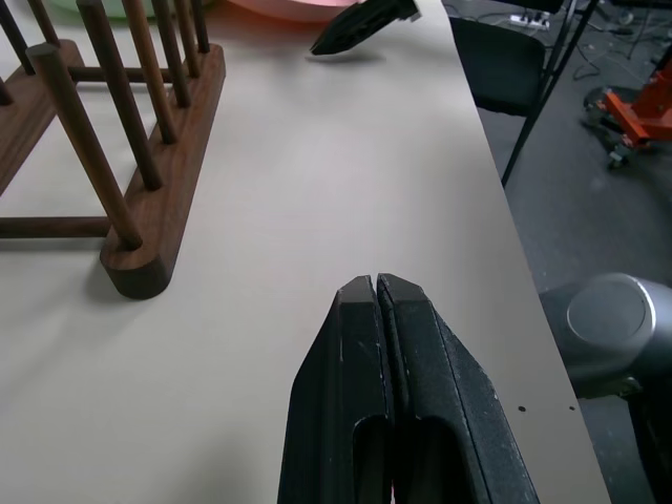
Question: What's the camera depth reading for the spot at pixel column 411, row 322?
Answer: approx. 73 millimetres

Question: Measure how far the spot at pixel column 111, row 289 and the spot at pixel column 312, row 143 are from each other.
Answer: approx. 138 millimetres

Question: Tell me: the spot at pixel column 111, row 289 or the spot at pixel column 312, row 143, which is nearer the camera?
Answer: the spot at pixel column 111, row 289

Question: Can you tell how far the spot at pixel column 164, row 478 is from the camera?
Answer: approx. 125 millimetres

